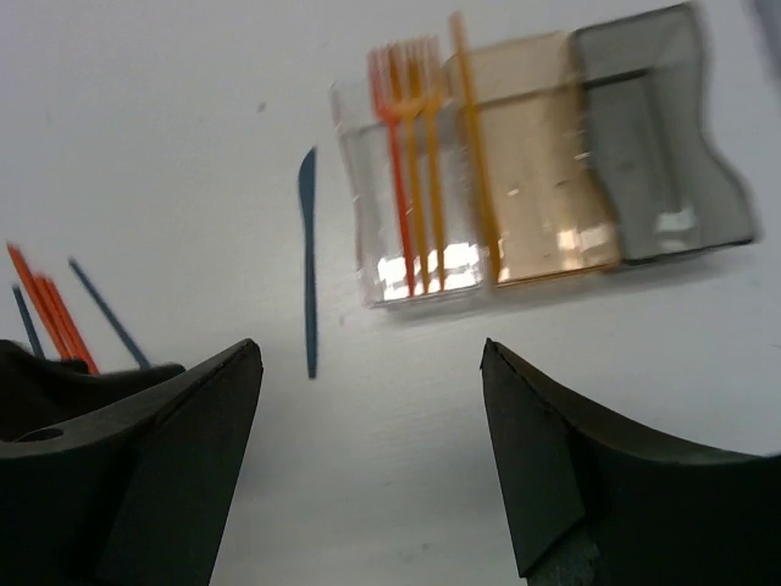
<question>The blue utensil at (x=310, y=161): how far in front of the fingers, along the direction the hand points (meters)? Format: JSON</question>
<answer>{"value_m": 0.259}</answer>
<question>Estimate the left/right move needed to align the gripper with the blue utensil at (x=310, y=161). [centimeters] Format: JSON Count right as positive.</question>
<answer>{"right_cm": -6.2}</answer>
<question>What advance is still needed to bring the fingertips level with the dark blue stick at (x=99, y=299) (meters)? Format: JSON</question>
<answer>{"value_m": 0.179}</answer>
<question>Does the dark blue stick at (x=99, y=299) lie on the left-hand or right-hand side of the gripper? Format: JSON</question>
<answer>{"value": "left"}</answer>
